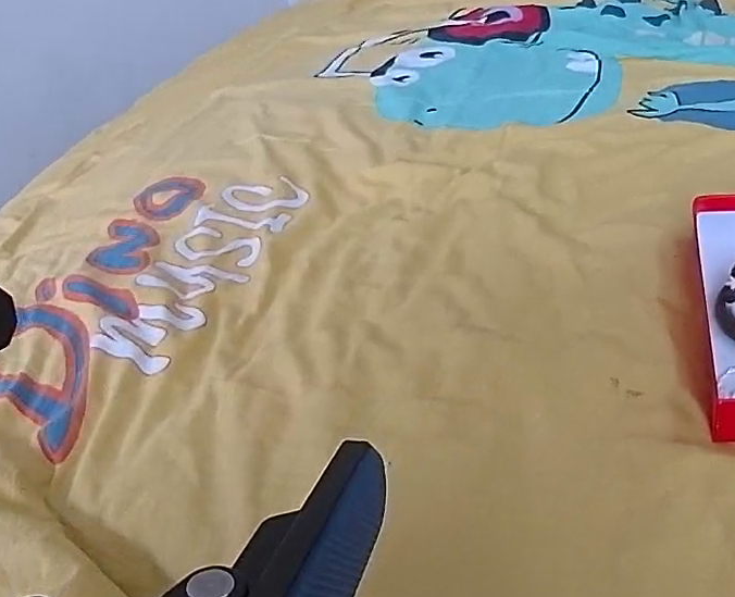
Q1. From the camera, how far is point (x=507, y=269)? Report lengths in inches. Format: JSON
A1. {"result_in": 20.1}

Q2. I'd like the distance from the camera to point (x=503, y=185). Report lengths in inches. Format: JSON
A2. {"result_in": 23.7}

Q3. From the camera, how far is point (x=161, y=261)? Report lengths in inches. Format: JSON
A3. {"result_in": 25.2}

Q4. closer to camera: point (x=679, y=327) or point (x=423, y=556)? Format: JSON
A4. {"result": "point (x=423, y=556)"}

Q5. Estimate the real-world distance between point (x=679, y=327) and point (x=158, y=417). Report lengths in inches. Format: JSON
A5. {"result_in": 14.6}

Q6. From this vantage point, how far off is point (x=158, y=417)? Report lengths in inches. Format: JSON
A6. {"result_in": 18.4}

